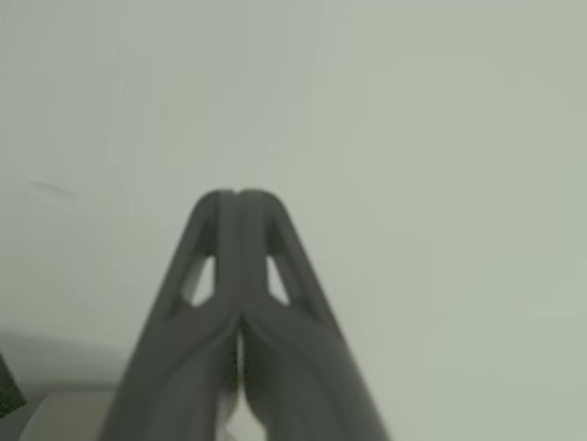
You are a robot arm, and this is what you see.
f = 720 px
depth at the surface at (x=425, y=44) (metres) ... 0.573
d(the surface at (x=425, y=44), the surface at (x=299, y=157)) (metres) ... 0.152
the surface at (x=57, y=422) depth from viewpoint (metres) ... 0.778
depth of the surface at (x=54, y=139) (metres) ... 0.646
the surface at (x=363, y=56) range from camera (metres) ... 0.581
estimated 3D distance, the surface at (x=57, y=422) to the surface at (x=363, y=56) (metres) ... 0.502
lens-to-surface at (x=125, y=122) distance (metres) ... 0.632
